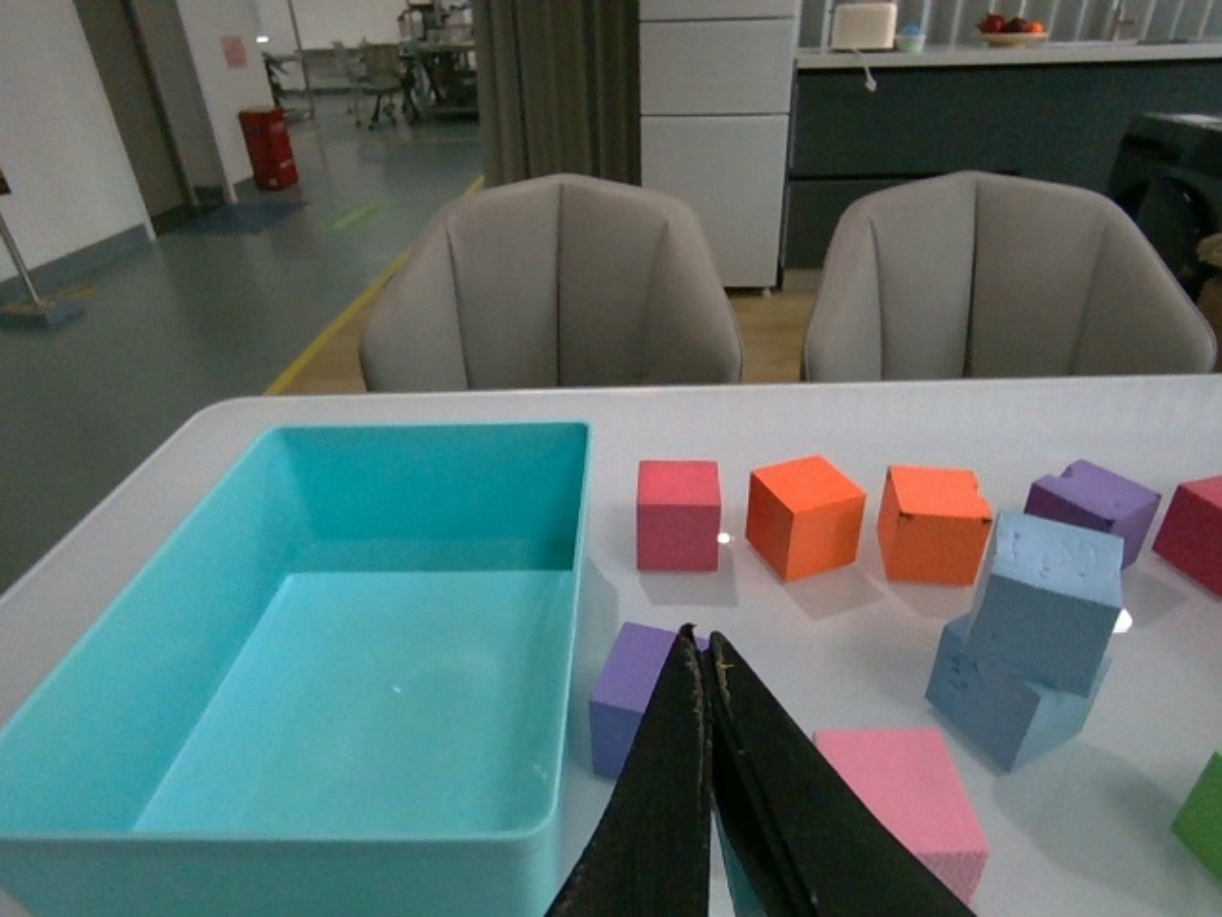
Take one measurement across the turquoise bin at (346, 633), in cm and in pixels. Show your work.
True size ~ 26.4 cm
Opposite edges: (54, 669), (569, 669)
Size in pixels = 569 - 54 = 515 px
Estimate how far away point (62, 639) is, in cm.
51.2
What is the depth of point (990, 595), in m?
0.372
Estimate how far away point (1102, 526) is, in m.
0.498
